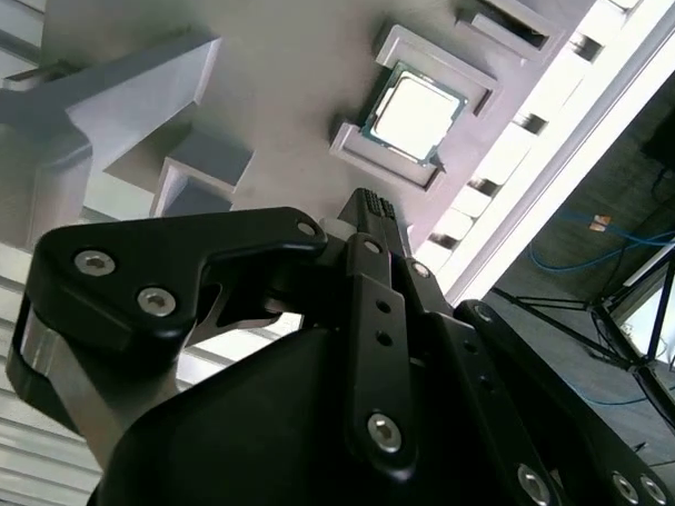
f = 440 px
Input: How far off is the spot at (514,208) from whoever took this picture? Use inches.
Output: 9.9 in
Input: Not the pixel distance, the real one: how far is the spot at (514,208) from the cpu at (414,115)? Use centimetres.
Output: 9.0 cm
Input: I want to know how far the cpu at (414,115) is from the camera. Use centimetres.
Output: 20.3 cm
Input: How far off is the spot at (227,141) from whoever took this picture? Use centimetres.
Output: 22.7 cm
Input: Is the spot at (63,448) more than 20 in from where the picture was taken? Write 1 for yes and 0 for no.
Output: 0
